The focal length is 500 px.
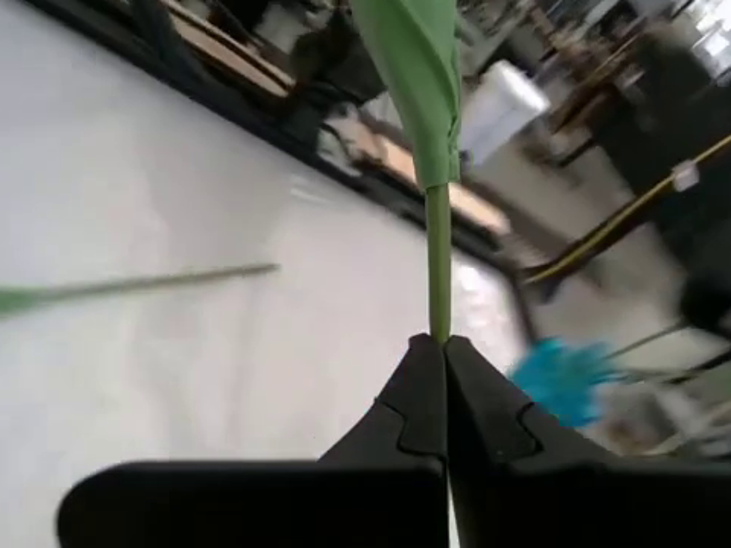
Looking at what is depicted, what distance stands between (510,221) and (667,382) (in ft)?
4.517

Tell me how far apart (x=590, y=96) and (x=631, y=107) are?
38.1 cm

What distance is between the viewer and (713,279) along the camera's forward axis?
180 millimetres

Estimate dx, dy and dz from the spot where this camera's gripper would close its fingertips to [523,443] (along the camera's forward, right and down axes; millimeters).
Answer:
(-47, 3, 2)

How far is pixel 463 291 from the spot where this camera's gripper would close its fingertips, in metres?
0.519

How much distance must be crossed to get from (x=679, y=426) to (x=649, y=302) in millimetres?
1638

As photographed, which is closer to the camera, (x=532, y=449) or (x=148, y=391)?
(x=532, y=449)

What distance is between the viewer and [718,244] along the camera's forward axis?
0.176 m

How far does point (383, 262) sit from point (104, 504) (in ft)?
1.683

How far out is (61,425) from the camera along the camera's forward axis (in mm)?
272

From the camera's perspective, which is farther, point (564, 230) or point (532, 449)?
point (564, 230)

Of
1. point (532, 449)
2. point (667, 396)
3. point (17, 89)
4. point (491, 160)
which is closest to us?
point (532, 449)

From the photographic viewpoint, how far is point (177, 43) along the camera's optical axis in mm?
483

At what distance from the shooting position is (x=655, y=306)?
160.47 inches

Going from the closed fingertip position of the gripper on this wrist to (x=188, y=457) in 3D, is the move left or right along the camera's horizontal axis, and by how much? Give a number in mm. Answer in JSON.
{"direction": "left", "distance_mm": 123}

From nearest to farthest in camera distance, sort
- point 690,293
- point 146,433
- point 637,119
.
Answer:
point 690,293
point 146,433
point 637,119

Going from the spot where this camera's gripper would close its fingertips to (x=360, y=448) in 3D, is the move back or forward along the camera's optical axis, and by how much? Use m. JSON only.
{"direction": "back", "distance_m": 0.047}

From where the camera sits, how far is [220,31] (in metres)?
0.607

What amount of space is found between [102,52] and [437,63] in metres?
0.480

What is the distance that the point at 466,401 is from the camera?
0.247 ft

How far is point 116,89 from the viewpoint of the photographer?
457mm

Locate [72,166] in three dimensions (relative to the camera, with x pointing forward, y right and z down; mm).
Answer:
(377, -216, -79)

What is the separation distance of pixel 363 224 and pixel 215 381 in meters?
0.281

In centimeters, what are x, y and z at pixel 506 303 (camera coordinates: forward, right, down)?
(66.3, 19.2, 4.1)

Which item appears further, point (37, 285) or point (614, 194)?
point (614, 194)

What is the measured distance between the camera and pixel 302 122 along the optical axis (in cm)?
54.7

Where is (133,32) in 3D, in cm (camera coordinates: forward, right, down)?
(48.9, -22.3, -23.3)
